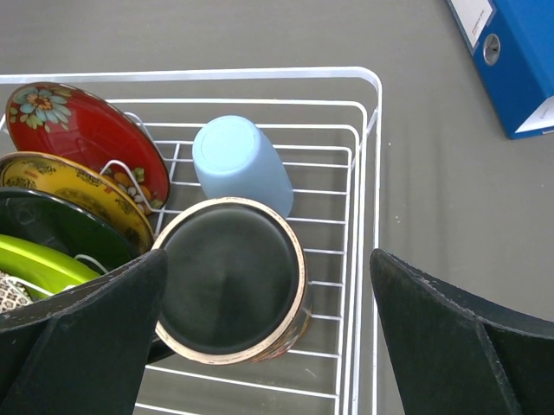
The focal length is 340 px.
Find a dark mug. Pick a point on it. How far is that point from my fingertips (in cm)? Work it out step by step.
Where the fingertips would meet: at (268, 256), depth ≈ 14.9 cm
Dark mug: at (229, 277), depth ≈ 19.7 cm
Ahead = object depth - fingertip depth = 19.7 - 14.9 = 4.8 cm
Right of the fingertips ≈ -2.4 cm
Down from the fingertips ≈ 1.9 cm
Distance = sqrt(ahead^2 + right^2 + down^2) = sqrt(4.8^2 + (-2.4)^2 + 1.9^2) = 5.7 cm
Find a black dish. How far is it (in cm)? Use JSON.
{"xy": [52, 233], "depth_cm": 26.6}
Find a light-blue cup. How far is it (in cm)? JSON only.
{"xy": [241, 164], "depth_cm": 23.2}
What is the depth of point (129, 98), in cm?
43.6
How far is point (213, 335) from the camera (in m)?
0.184
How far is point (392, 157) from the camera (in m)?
0.350
